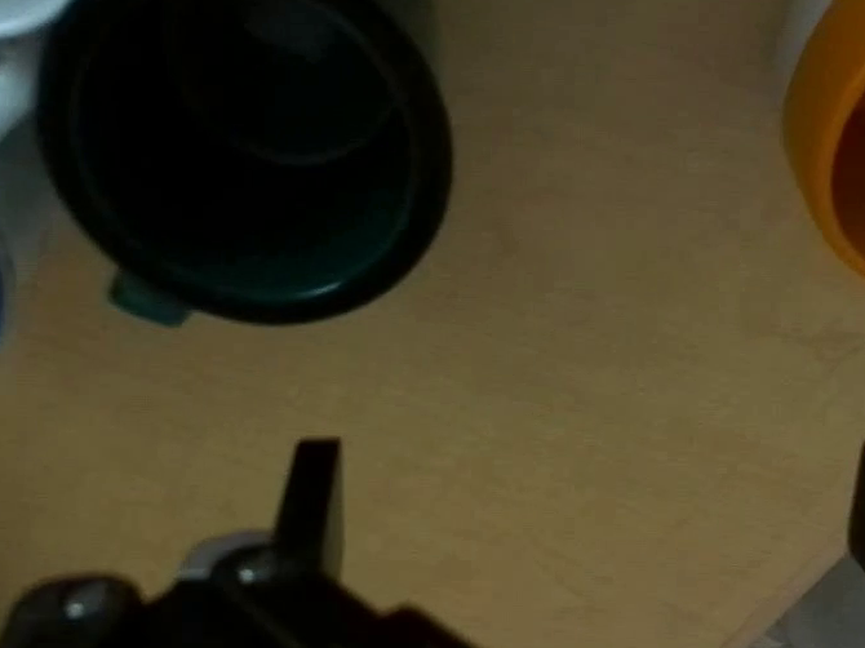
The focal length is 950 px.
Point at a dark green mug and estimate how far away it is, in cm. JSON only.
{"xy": [245, 120], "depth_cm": 31.6}
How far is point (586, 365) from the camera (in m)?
0.38
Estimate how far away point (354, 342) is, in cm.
37.9
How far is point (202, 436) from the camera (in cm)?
41.3
